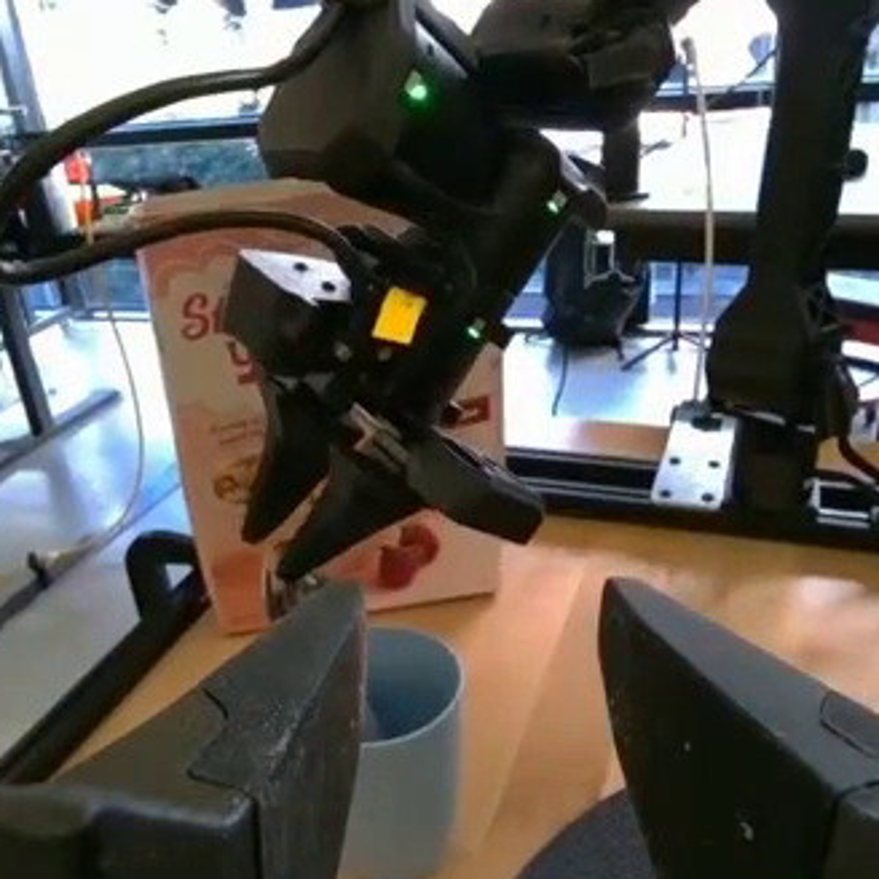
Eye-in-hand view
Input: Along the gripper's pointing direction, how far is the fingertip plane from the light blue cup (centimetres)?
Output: Moving straight along its axis, the tool tip reaches the level of the light blue cup after 24.9 cm.
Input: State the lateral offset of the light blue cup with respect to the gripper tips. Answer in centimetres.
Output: The lateral offset of the light blue cup from the gripper fingertips is 0.2 cm to the left.
